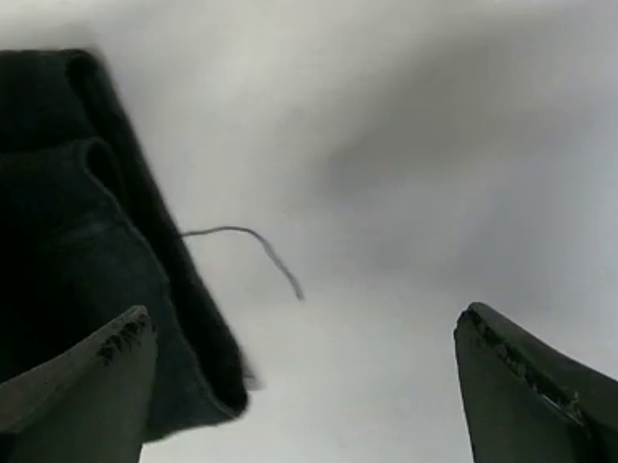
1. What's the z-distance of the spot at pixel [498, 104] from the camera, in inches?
It's about 7.8 inches away.
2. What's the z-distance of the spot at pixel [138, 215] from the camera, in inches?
It's about 10.0 inches away.
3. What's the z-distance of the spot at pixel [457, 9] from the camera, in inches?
It's about 7.5 inches away.
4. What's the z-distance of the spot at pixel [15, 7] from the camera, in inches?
It's about 10.2 inches away.
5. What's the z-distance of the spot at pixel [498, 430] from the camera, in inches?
It's about 4.4 inches away.
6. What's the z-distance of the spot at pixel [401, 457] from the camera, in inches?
It's about 11.3 inches away.
